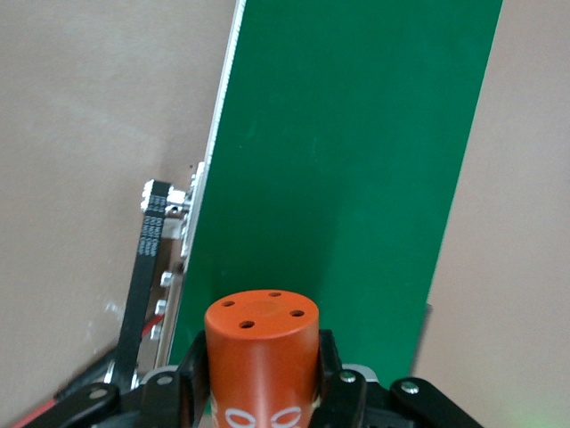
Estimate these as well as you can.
[request] At what distance from the camera does the orange cylinder at <263, 358> appear?
Options: 0.116 m | 0.180 m
[reply] 0.116 m
[request] nearer the camera? point <524, 56> or point <171, 166>
Options: point <171, 166> | point <524, 56>
[reply] point <171, 166>
[request] Who's closer to the camera, point <244, 29> or point <9, 168>?
Options: point <9, 168> | point <244, 29>
[reply] point <244, 29>
[request] Camera-to-point <485, 387> range?
Options: 0.339 m | 0.147 m | 0.516 m | 0.223 m
[reply] 0.339 m
[request] What's the depth of point <378, 387> in this frame?
Options: 0.062 m | 0.118 m
[reply] 0.118 m
[request] What is the distance between the camera and point <431, 165>?
Options: 0.201 m | 0.349 m
[reply] 0.201 m
